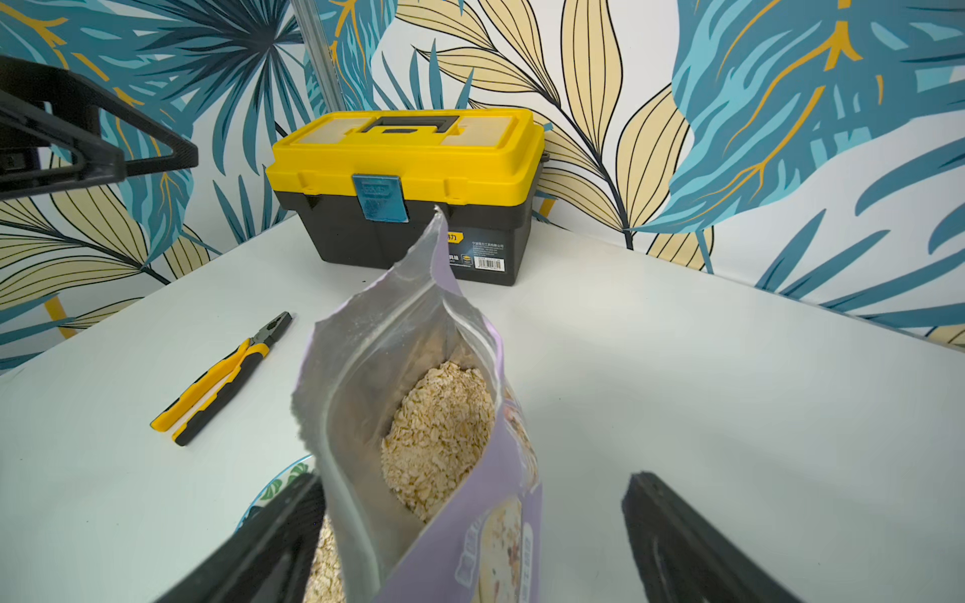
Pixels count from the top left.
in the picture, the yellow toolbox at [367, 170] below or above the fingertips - Above.
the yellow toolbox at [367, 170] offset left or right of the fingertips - 136 millimetres to the left.
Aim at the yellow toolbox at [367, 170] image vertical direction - Up.
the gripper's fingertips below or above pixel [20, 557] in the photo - Above.
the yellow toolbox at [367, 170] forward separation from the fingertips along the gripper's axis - 371 millimetres.
